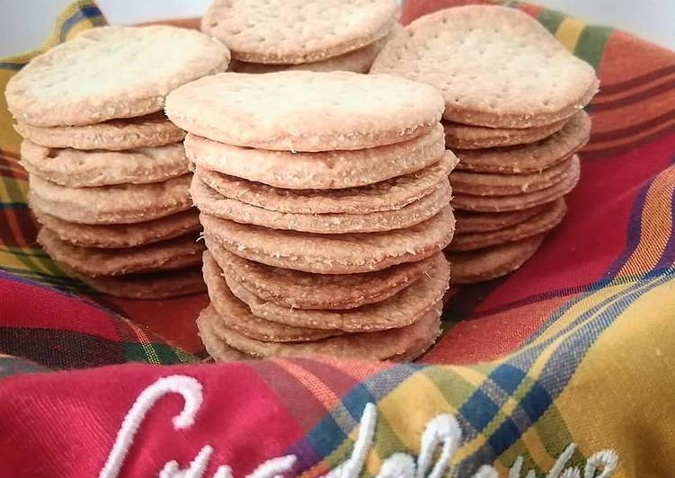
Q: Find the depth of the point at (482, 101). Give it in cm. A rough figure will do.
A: 35 centimeters from the camera.
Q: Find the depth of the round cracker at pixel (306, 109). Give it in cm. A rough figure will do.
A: 31 centimeters from the camera.
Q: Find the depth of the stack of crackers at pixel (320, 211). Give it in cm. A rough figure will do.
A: 30 centimeters from the camera.
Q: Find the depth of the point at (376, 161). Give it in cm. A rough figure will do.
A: 30 centimeters from the camera.
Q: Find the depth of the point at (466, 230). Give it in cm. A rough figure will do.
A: 37 centimeters from the camera.
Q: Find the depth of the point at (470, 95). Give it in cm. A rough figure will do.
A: 35 centimeters from the camera.
